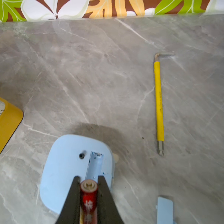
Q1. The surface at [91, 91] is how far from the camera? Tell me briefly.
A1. I'd estimate 24.5cm.

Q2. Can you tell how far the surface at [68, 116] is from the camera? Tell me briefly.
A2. Depth: 22.5cm.

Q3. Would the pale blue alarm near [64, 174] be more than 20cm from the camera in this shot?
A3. no

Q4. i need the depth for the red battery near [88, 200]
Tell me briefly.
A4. It's 7.2cm away.

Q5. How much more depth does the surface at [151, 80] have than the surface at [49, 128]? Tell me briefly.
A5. Looks like 3.7cm.

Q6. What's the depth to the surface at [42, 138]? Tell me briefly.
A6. Estimated at 20.8cm.

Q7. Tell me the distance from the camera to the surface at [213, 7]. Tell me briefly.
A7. Looks like 33.7cm.

